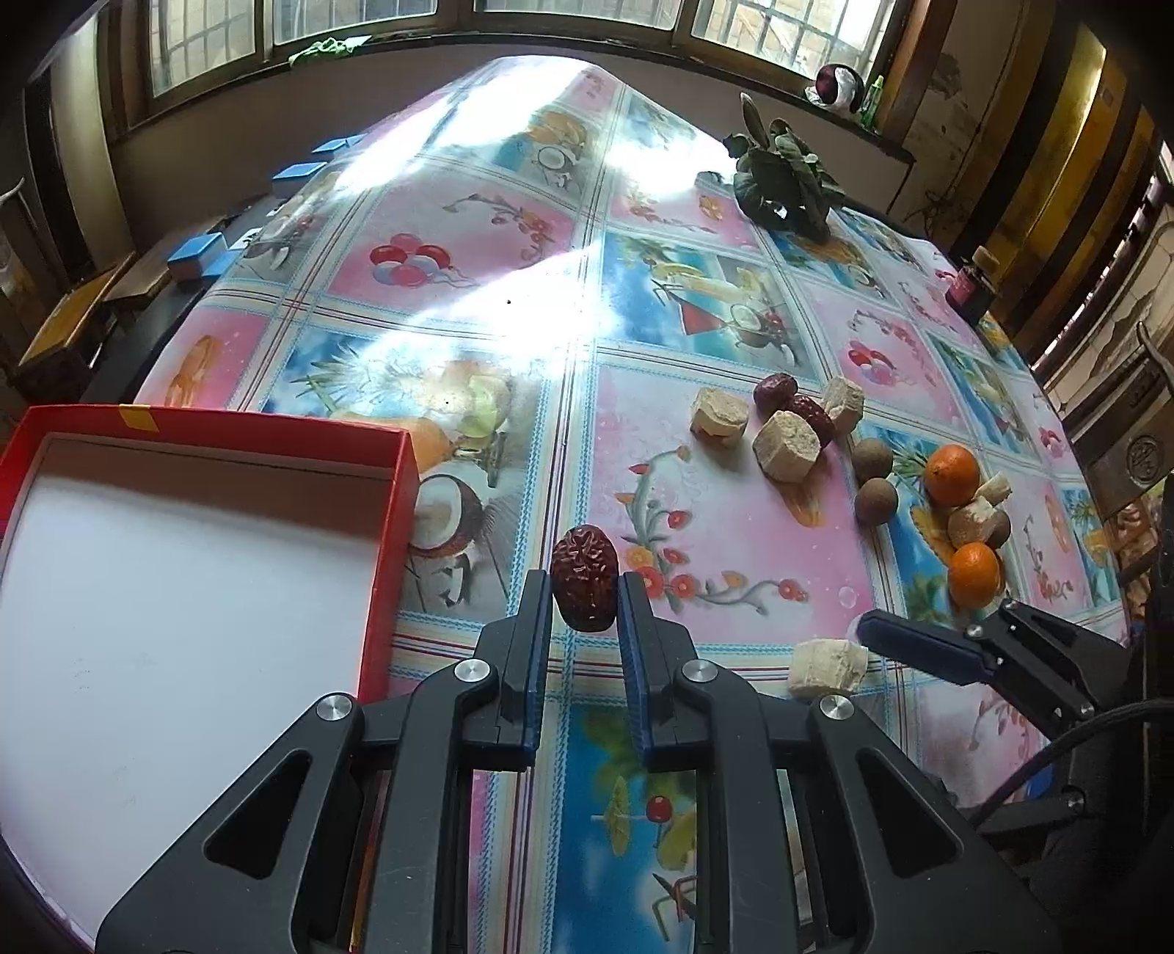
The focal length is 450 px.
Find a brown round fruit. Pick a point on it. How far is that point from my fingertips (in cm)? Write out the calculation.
Where the fingertips would meet: at (580, 597), depth ≈ 13.1 cm
Brown round fruit: at (585, 564), depth ≈ 11.9 cm
Forward = object depth − fingertip depth = 11.9 − 13.1 = -1.2 cm
Right of the fingertips ≈ 0.1 cm
Down from the fingertips ≈ -1.2 cm
Distance = √(forward² + right² + down²) = √((-1.2)² + 0.1² + (-1.2)²) = 1.7 cm
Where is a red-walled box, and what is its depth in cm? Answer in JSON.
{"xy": [202, 574], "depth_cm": 11.6}
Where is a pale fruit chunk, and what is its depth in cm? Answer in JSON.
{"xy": [784, 445], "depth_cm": 17.6}
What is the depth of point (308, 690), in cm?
10.8
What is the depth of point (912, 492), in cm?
20.0
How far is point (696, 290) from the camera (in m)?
0.257
